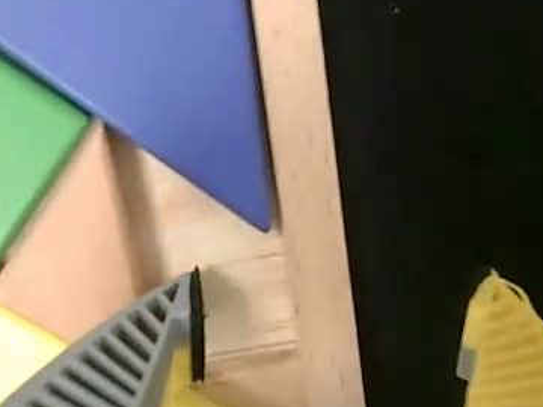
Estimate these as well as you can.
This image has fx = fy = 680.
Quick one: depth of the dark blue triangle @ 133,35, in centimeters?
10.3 cm.
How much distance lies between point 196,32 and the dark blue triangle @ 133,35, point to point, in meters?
0.010 m.
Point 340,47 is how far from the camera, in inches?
4.3 in.
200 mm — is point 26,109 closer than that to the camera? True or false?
True.
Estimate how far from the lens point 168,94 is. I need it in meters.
0.106 m.
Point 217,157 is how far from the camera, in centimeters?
11.0 cm.
